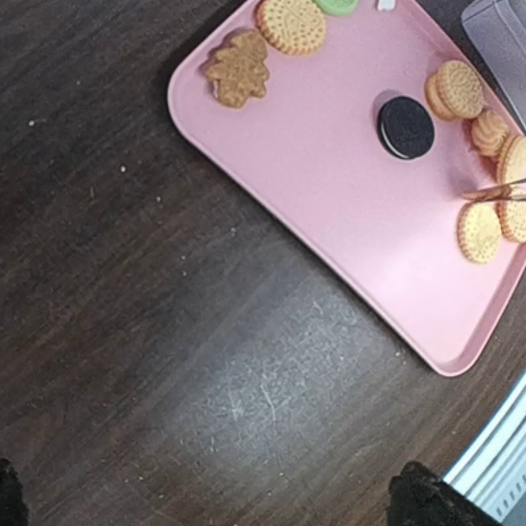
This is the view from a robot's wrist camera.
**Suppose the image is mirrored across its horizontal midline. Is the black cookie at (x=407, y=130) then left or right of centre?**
right

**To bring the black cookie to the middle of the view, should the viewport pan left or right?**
right

